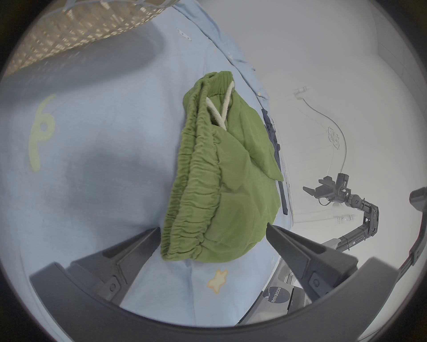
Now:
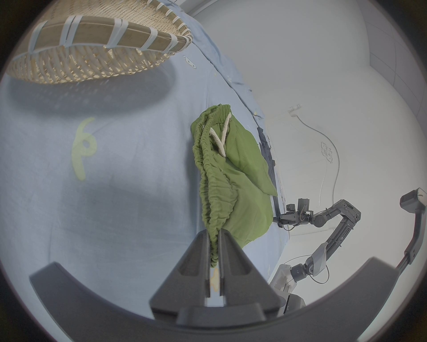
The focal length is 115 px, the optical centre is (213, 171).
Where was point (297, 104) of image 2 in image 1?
[303, 87]
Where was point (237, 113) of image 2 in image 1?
[240, 91]
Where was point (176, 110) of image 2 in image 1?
[162, 79]
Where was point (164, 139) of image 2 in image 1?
[144, 112]
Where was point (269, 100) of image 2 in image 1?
[273, 82]
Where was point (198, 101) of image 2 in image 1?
[193, 71]
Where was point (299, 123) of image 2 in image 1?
[305, 106]
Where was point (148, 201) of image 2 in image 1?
[118, 194]
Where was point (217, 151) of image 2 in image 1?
[215, 126]
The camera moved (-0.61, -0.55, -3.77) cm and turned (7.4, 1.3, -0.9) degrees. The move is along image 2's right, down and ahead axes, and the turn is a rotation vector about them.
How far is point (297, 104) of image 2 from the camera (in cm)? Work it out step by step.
In image 1: (303, 87)
Lens distortion: too large to triangulate
Depth ≈ 114.4 cm
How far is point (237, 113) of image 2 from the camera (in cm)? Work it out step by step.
In image 1: (240, 91)
Lens distortion: too large to triangulate
Depth ≈ 45.7 cm
